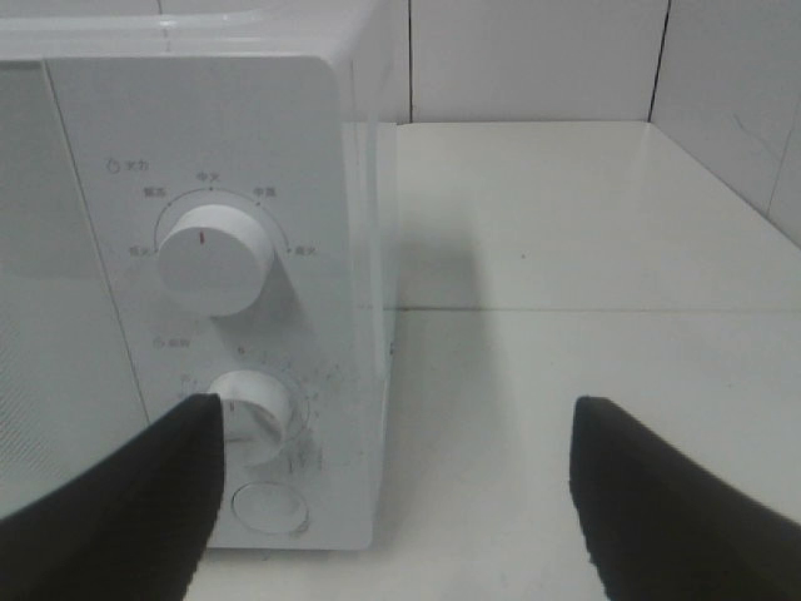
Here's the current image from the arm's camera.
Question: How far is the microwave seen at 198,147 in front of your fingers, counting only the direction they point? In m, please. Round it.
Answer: Estimated 0.11 m.

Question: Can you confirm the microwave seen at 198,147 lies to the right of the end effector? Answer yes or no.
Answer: no

